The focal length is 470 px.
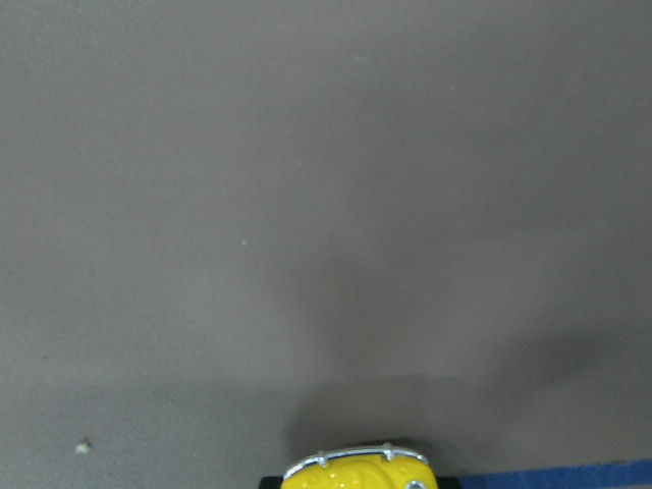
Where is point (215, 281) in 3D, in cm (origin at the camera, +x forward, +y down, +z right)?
(14.9, 1.1, -3.5)

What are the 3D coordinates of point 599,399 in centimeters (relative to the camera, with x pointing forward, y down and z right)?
(16.0, 5.2, 9.3)

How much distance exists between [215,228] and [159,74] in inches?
1.85

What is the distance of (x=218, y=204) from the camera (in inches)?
5.66

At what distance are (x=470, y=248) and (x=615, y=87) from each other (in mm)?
63

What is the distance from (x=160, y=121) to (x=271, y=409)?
9.8 cm

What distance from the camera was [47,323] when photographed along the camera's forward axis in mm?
151

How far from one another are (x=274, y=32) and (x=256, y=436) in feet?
0.421

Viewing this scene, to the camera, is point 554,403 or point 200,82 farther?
point 554,403

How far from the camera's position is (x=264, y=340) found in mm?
154

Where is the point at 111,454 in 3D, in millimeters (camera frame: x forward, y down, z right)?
(161, 71, -73)

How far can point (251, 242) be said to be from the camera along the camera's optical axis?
14.7 cm

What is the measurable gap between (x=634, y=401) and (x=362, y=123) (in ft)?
0.431

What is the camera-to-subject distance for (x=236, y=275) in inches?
5.86

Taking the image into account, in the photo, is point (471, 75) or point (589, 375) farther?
point (589, 375)

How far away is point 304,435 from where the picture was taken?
6.34 inches

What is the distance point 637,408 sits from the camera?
161mm

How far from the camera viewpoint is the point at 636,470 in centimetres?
16.4

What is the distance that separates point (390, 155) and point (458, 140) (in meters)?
0.021

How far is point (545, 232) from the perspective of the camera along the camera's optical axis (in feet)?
0.483
